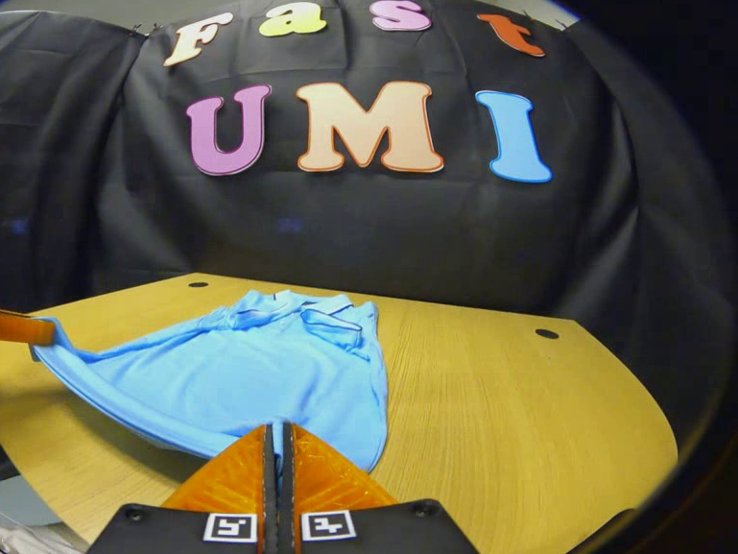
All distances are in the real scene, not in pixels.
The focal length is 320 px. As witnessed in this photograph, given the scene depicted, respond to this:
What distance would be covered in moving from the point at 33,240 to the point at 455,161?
47.28 inches

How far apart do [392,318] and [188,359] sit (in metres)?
0.39

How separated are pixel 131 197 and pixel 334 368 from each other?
959 millimetres

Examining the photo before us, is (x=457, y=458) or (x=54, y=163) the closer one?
(x=457, y=458)

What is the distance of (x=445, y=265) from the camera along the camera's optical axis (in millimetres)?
743

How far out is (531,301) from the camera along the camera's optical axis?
72.1 centimetres

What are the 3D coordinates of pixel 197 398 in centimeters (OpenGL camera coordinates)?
(-16.4, -14.0, -24.8)

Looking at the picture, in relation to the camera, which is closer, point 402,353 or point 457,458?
point 457,458

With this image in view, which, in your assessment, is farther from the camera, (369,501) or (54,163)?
(54,163)

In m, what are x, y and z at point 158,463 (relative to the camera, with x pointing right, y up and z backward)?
(-0.148, -0.164, -0.151)

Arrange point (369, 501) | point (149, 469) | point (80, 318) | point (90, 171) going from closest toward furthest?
point (369, 501), point (149, 469), point (80, 318), point (90, 171)

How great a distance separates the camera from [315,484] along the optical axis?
0.269 ft

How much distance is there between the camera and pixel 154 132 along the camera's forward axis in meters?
0.73

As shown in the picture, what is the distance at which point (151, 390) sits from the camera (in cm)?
23.9

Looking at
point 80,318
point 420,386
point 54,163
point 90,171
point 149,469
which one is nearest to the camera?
point 149,469

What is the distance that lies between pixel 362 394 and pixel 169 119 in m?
1.05

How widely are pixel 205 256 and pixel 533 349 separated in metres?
0.89

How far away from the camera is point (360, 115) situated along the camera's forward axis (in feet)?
2.30

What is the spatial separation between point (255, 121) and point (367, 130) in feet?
1.00

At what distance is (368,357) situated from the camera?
400 mm

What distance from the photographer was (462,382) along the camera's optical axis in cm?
35.1

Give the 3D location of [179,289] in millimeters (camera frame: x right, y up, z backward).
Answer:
(-475, -32, -671)

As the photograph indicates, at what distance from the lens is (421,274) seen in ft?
2.49
